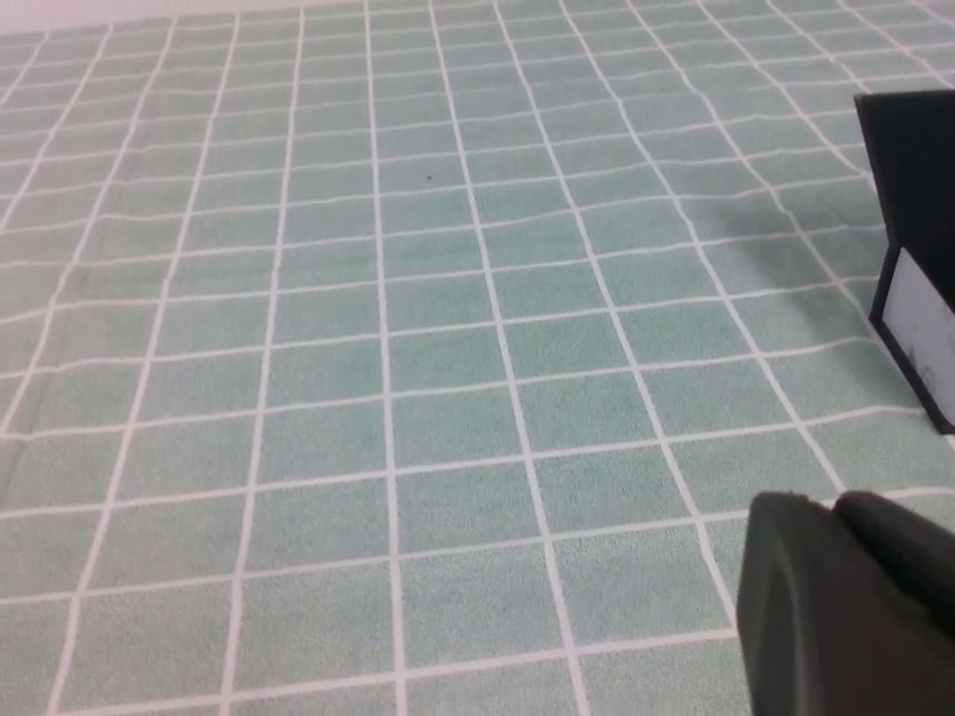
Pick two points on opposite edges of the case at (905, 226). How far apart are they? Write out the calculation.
Real size ≈ 11.3 cm
Edges: (905, 93), (905, 375)
Size in the image = 375 − 93 = 282 px
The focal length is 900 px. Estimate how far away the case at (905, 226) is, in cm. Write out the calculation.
Distance from the camera = focal length × real size ÷ size in the image = 900 × 11.3 ÷ 282 = 36.1 cm
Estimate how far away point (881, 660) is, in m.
0.075
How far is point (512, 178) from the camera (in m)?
0.478
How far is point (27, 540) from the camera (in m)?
0.303
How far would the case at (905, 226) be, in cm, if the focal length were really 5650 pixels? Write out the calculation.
Distance from the camera = focal length × real size ÷ size in the image = 5650 × 11.3 ÷ 282 = 226.4 cm
